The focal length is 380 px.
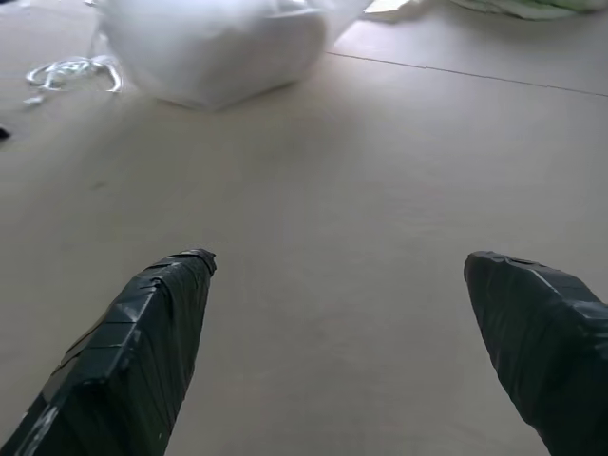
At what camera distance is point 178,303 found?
77mm

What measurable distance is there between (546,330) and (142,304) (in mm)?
73

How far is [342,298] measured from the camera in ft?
0.508

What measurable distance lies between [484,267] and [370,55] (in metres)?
0.274

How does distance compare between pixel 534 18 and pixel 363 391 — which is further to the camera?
pixel 534 18

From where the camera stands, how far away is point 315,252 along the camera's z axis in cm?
17.5

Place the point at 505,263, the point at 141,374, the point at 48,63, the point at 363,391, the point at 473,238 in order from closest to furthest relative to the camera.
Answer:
the point at 141,374, the point at 505,263, the point at 363,391, the point at 473,238, the point at 48,63

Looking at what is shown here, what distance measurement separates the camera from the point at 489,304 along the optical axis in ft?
0.289

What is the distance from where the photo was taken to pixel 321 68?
0.998 feet

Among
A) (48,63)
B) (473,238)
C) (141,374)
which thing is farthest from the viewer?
(48,63)

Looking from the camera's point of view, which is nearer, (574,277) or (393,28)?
(574,277)

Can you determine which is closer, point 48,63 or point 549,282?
point 549,282

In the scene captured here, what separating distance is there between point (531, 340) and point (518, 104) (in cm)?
22.9

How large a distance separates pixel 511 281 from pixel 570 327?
1.8cm

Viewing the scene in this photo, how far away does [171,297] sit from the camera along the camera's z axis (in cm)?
7.4

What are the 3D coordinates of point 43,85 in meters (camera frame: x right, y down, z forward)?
(-0.222, -0.126, 0.323)

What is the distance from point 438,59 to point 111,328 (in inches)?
12.47

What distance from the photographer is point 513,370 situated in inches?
3.03

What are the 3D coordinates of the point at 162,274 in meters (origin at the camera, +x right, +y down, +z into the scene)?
(-0.028, 0.009, 0.077)

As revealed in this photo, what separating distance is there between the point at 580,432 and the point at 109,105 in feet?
1.063

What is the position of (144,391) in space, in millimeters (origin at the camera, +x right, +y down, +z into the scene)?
(-25, 26, 61)

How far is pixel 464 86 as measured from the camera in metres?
0.268

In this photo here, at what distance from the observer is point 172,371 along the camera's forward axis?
7.1 centimetres
